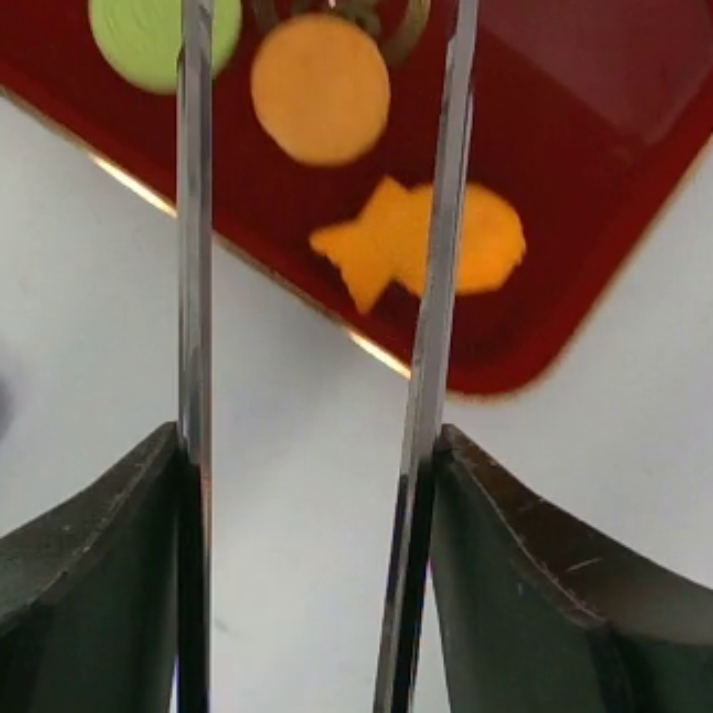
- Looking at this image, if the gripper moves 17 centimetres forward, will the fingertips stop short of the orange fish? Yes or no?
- no
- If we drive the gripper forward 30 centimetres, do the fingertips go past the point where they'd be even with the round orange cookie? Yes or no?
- yes
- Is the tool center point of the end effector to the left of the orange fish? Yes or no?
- yes
